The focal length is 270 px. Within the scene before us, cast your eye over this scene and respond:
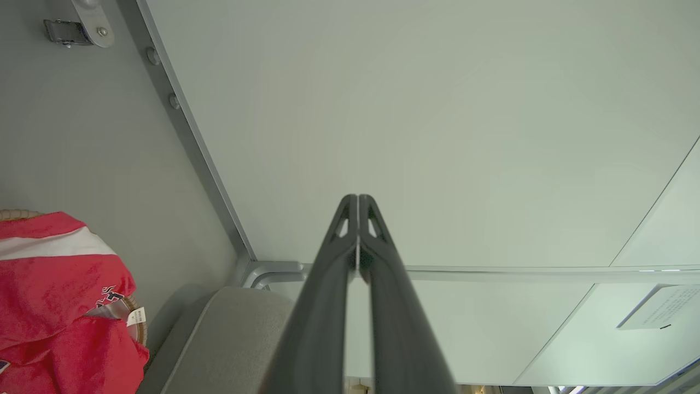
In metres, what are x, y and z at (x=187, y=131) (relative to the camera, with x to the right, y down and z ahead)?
(-0.438, -0.152, 0.706)

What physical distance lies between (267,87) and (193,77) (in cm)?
16.2

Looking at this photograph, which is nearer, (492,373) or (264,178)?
(264,178)

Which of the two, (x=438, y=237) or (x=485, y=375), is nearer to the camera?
(x=438, y=237)

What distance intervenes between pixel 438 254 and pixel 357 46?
0.645 m

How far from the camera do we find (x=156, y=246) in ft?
1.967

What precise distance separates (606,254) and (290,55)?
40.56 inches

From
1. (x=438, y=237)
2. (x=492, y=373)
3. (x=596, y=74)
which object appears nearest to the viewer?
(x=596, y=74)

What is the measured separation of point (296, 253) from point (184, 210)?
368 mm

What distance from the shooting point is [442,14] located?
45.5cm

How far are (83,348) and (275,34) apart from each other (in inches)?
22.28

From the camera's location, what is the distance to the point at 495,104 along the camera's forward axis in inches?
21.23

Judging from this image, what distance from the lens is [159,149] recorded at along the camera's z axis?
2.016 ft

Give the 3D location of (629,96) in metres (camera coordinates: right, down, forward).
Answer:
(0.549, -0.182, 0.497)

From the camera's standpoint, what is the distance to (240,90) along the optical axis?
57.1 centimetres

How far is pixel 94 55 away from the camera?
460 millimetres

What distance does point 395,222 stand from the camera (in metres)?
0.770

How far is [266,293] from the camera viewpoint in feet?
2.165

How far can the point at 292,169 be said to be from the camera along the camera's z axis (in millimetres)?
688

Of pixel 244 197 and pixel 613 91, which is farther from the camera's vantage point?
pixel 244 197

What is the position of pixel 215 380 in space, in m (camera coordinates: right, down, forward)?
(-0.251, 0.357, 0.480)

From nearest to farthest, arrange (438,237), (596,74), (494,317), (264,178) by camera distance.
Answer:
(596,74)
(264,178)
(438,237)
(494,317)

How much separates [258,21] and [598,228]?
3.208 feet
